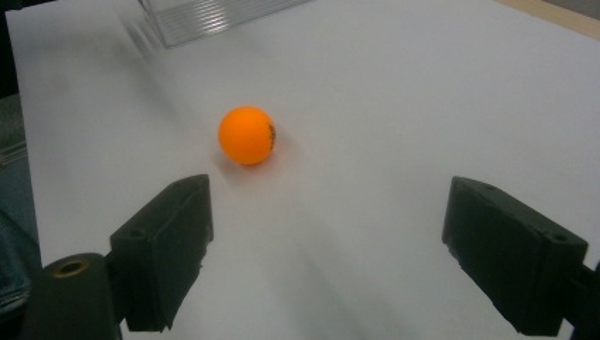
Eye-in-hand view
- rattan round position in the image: No rattan round visible.
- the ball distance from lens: 20 centimetres.
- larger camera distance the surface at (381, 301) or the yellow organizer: No yellow organizer in this image.
